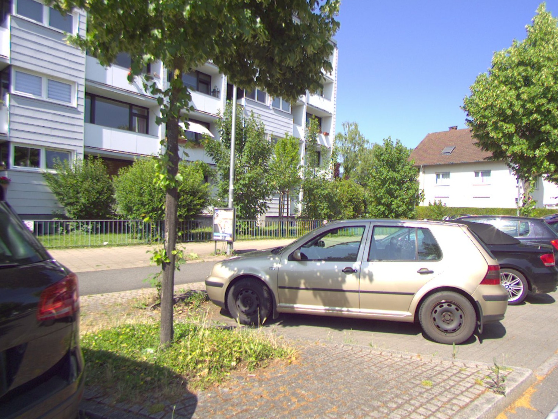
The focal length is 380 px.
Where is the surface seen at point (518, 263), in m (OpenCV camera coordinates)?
(4.07, 0.89, 6.46)

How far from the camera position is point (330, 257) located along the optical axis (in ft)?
15.8

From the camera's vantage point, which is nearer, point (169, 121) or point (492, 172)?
point (169, 121)

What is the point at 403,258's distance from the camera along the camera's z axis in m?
4.97

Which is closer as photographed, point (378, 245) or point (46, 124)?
point (378, 245)

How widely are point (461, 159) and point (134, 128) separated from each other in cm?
3573

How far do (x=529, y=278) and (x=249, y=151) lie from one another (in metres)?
11.1

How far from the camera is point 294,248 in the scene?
5010 mm

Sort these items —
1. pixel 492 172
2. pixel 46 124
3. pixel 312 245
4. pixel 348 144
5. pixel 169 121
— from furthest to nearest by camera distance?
pixel 348 144
pixel 492 172
pixel 46 124
pixel 312 245
pixel 169 121

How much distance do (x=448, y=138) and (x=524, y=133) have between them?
132 ft

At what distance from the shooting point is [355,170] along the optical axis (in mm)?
65394

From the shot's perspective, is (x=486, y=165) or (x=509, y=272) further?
(x=486, y=165)

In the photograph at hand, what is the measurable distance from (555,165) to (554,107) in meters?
1.84

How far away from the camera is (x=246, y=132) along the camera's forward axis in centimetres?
1634

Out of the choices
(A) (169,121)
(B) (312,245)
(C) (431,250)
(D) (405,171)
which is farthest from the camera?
(D) (405,171)

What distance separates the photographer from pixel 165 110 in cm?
360

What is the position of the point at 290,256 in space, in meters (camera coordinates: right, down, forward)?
(0.15, 0.61, 5.05)

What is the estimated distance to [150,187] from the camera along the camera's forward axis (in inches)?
487

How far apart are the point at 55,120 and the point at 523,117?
15849mm

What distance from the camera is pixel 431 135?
2003 inches

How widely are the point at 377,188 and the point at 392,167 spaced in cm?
177

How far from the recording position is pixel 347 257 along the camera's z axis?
15.7 feet

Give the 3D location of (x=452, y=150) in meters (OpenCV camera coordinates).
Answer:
(20.36, -6.66, 44.70)
